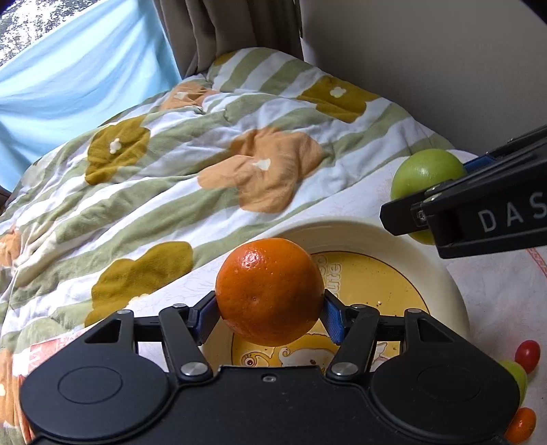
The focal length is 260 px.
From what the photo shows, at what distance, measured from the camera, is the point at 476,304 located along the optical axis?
6.84 inches

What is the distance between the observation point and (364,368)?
0.200 ft

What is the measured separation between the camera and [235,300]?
0.392 ft

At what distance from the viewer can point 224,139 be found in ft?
1.958

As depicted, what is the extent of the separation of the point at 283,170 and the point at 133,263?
361 millimetres

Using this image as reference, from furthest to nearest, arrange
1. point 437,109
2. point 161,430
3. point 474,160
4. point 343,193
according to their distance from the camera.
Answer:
point 437,109 > point 343,193 > point 474,160 > point 161,430

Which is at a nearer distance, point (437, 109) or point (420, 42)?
point (420, 42)

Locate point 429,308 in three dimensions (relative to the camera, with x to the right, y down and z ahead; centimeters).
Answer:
(13.0, 5.8, 17.1)

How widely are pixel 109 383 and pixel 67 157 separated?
97.0 cm

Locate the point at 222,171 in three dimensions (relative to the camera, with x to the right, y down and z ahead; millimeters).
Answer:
(-102, -144, 537)

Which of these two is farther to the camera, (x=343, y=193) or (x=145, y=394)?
(x=343, y=193)

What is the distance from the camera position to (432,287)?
0.558 ft

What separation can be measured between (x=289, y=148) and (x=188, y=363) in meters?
0.544

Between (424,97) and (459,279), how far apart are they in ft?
2.571

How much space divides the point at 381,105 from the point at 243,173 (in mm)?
421

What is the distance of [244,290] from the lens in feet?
0.387

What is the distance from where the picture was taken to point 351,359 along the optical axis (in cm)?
6.6

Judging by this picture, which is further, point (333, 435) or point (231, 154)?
point (231, 154)

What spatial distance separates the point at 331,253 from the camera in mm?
214

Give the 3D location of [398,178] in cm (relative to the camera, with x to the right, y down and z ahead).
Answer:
(6.9, -3.2, 12.1)

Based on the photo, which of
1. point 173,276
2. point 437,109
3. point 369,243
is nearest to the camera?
point 369,243

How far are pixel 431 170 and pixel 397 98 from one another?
919 millimetres

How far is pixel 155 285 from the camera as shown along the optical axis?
0.439 m
